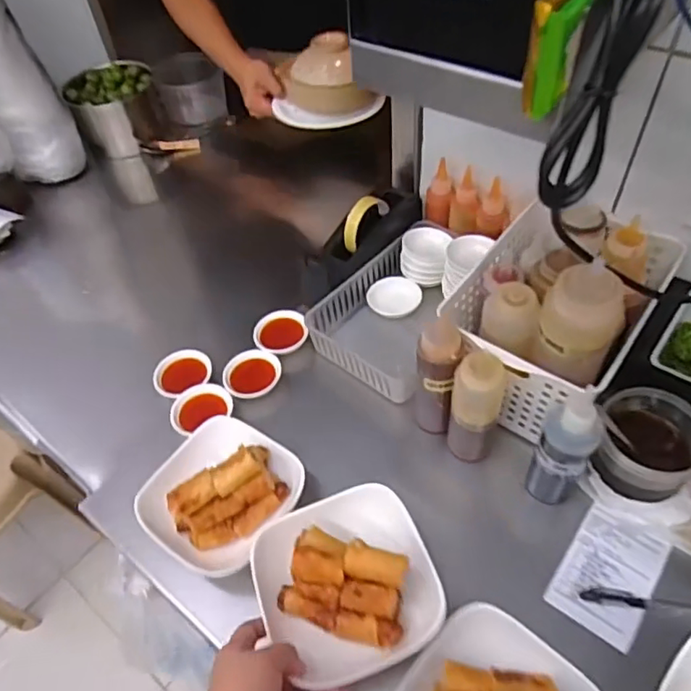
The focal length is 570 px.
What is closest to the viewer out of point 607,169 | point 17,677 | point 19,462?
point 607,169

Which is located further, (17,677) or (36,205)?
(17,677)

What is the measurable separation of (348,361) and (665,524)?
377mm

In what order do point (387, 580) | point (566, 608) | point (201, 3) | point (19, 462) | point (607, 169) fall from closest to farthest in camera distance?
point (387, 580), point (566, 608), point (607, 169), point (201, 3), point (19, 462)

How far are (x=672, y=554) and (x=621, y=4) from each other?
0.49 meters

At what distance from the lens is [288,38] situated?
1116mm

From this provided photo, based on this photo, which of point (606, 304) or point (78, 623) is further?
point (78, 623)

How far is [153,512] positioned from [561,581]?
0.41 meters

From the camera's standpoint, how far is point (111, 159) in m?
1.13

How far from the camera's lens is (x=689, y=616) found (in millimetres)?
507

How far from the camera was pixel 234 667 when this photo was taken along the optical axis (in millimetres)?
408

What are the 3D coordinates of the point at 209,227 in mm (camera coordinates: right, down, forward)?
(-296, -257, 1238)

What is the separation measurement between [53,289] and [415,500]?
0.78m

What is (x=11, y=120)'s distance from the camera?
929mm

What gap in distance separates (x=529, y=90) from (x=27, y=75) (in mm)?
876

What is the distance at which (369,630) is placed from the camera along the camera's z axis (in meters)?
0.47

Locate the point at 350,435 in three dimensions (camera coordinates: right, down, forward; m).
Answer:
(0.007, 0.126, 0.793)

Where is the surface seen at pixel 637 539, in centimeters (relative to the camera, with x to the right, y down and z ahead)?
(29.1, 19.3, 56.4)

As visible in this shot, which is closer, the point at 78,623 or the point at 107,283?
the point at 107,283

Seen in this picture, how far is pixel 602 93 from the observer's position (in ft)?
1.17

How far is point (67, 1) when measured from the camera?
112.7 centimetres

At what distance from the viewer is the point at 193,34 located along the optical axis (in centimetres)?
98.1

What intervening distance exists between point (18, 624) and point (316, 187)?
1.25m
